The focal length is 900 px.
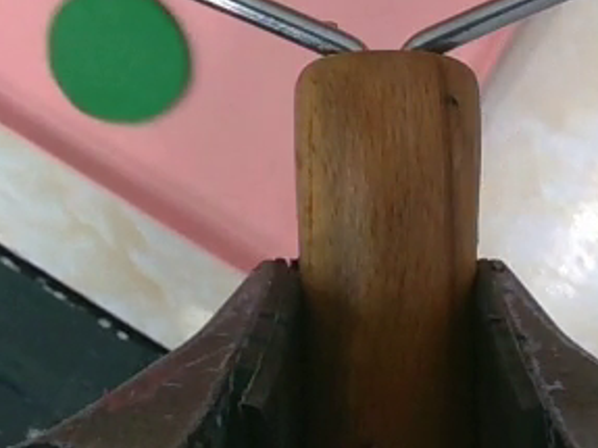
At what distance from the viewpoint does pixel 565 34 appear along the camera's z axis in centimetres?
32.3

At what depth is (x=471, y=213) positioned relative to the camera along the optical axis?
0.426ft

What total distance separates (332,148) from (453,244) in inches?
0.86

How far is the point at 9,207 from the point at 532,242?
240 millimetres

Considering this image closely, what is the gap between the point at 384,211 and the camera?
0.409 feet

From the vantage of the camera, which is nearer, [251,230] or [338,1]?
[338,1]

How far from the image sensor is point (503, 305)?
11.5 cm

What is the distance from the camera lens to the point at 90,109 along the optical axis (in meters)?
0.395

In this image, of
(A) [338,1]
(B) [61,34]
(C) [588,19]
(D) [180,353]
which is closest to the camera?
(D) [180,353]

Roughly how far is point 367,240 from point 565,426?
0.166ft

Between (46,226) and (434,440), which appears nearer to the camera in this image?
(434,440)

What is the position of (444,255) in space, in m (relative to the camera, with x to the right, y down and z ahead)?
(0.021, 0.004, 0.126)

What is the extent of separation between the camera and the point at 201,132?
1.265ft

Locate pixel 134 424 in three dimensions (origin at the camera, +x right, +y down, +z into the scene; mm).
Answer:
(-14, 18, 85)

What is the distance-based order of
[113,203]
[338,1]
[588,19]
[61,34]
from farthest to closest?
[113,203], [61,34], [338,1], [588,19]

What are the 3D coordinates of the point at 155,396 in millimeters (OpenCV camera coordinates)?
(-14, 17, 92)

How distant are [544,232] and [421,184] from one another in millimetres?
243

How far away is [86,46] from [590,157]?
0.212 m

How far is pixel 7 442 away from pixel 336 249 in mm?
399

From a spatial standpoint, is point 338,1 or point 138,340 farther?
point 138,340

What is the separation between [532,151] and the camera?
0.344 meters

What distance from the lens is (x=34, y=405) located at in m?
0.468

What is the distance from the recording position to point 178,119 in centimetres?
38.7
